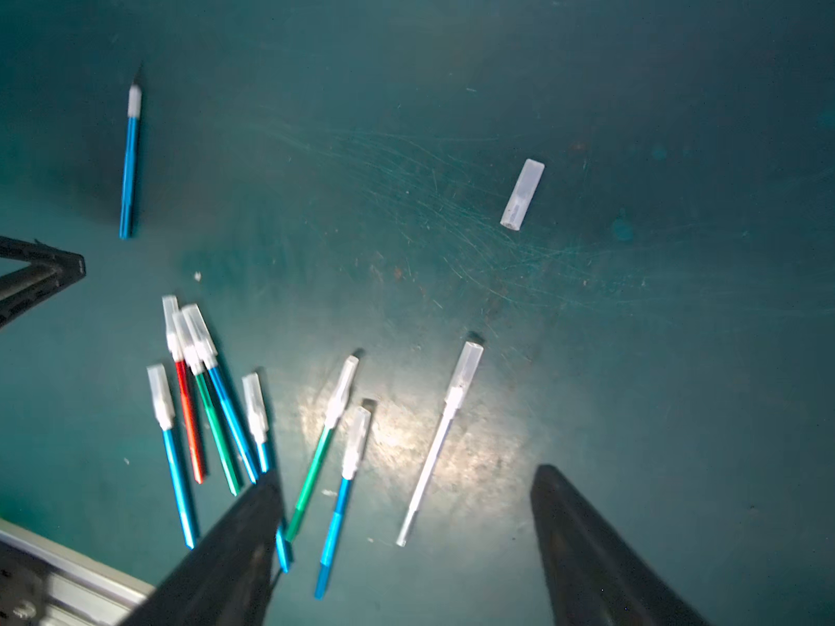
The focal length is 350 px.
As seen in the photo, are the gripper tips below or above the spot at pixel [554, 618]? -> above
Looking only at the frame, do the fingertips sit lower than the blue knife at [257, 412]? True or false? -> true
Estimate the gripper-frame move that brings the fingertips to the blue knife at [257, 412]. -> left: 11.0cm / down: 10.6cm / forward: 13.9cm
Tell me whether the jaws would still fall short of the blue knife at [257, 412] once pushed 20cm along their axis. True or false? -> false
